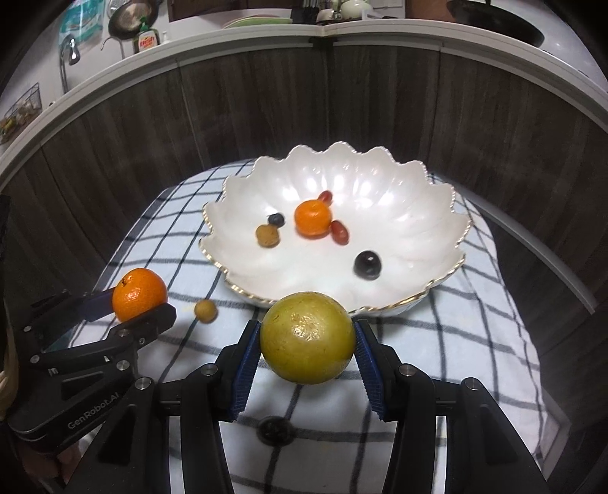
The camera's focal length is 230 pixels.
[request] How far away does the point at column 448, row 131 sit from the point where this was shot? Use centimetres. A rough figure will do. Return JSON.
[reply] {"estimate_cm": 40}
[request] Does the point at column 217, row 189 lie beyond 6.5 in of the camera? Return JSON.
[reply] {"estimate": true}
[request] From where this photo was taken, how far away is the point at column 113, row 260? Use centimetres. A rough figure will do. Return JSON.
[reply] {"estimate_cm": 28}
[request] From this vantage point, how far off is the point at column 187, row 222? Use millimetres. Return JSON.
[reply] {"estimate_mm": 332}
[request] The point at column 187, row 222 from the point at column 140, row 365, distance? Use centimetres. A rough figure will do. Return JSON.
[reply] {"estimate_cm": 23}
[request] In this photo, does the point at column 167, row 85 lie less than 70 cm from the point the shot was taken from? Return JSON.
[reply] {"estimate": true}
